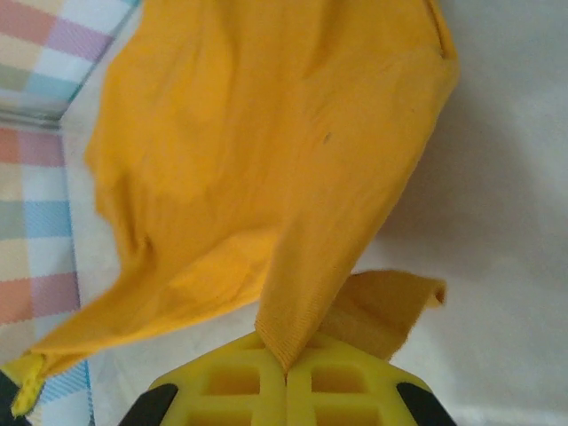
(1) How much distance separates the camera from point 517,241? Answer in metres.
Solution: 0.219 m
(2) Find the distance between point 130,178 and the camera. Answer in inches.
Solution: 22.2 in
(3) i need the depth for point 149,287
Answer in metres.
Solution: 0.472 m
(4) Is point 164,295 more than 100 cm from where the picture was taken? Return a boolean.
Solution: false
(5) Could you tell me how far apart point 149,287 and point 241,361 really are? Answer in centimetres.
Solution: 44.2 cm
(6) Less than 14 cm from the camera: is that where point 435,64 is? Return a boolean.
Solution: false
